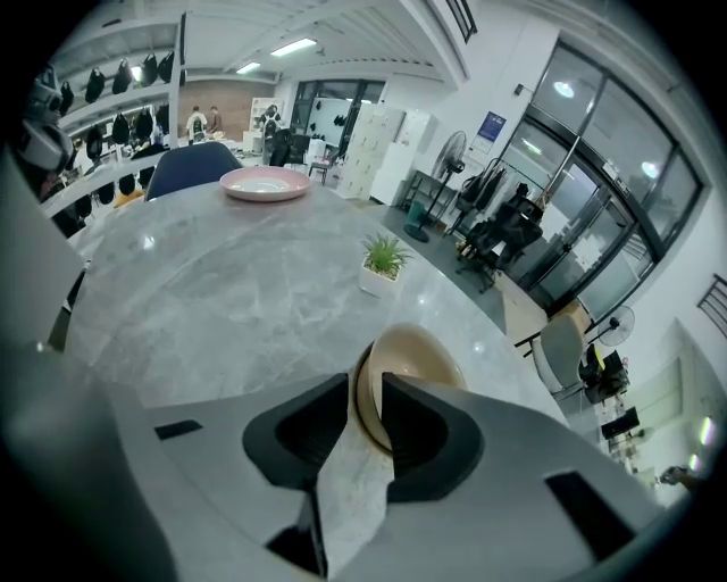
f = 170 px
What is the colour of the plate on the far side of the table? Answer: Pink
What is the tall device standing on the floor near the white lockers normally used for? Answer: Circulating air to cool people
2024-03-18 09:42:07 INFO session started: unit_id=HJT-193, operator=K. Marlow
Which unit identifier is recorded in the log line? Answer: HJT-193
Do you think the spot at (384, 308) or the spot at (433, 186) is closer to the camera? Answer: I'd say the spot at (384, 308).
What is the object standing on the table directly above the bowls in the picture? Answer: It is a small green plant in a white pot.
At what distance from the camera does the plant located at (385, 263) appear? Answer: Somewhere near 226 mm.
